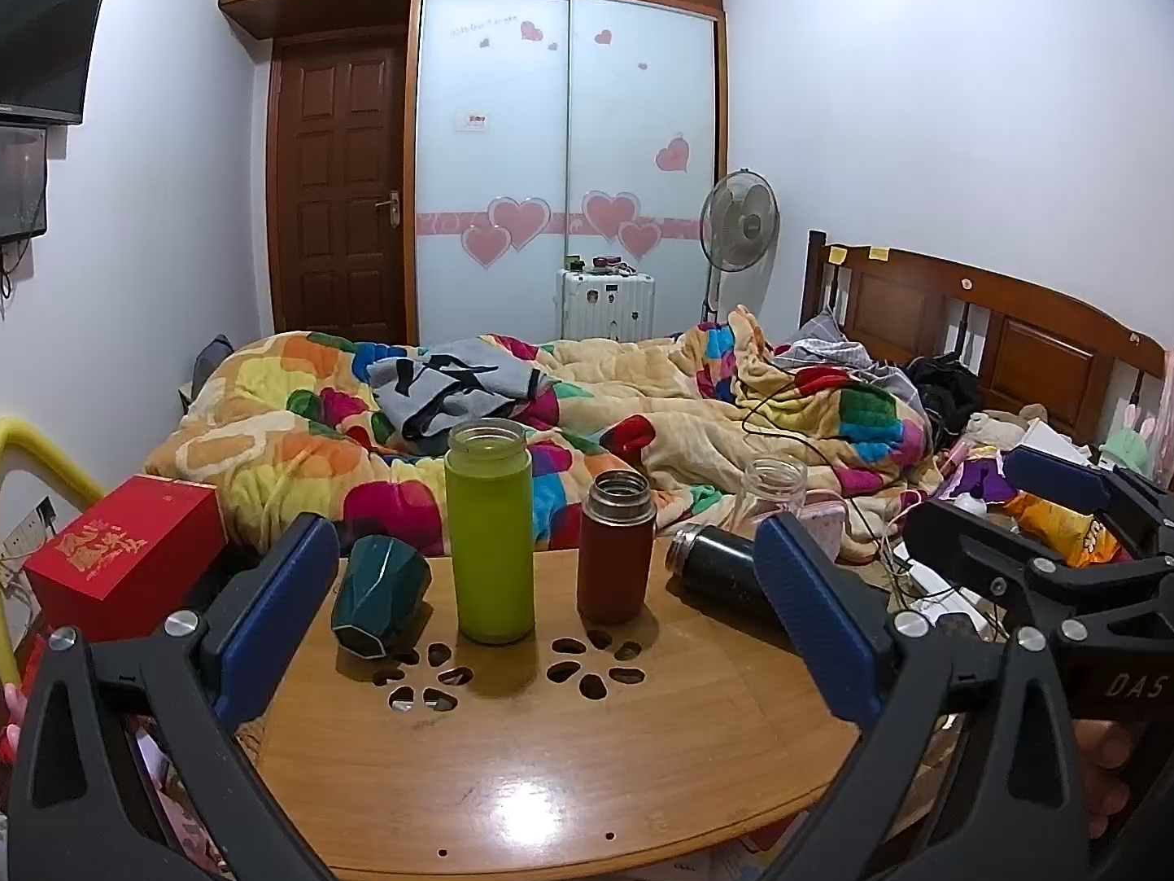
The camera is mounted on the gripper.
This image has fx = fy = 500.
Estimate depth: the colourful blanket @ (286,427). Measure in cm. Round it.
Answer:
~73 centimetres
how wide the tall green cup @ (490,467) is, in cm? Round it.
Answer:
~6 centimetres
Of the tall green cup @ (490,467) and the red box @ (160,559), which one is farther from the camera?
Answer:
the red box
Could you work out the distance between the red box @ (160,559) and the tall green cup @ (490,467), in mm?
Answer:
~435 millimetres
